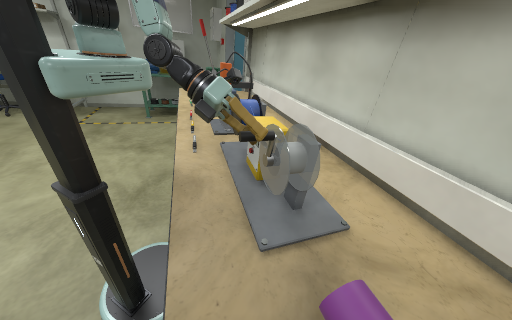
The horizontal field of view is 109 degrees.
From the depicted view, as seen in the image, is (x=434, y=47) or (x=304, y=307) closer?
(x=304, y=307)

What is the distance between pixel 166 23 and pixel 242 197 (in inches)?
17.00

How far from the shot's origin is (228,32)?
285.3cm

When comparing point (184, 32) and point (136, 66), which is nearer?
point (136, 66)

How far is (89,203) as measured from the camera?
0.52m

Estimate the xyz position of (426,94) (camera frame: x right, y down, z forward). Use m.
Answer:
(0.498, -0.191, 0.541)

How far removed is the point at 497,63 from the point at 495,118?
0.399ft

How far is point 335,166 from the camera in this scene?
31.55 inches

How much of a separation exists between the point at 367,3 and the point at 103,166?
8.371 ft

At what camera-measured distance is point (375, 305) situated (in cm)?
16.8

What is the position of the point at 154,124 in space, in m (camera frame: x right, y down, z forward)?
(-1.743, -0.610, 3.180)

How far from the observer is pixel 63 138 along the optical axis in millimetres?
434

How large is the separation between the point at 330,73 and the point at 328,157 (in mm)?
406

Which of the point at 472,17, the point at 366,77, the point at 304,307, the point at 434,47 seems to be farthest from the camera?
the point at 366,77

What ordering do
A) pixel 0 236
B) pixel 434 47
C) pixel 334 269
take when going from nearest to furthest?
pixel 334 269, pixel 434 47, pixel 0 236

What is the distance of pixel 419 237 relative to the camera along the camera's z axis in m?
0.51

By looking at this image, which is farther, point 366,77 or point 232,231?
point 366,77

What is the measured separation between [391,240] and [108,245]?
2.795 ft

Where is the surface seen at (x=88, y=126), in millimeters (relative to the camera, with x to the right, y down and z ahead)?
(-2571, -514, 2842)

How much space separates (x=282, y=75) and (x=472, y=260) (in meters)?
1.27

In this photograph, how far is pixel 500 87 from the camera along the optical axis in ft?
1.35

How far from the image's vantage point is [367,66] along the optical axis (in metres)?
0.71

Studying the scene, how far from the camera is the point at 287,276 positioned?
379mm
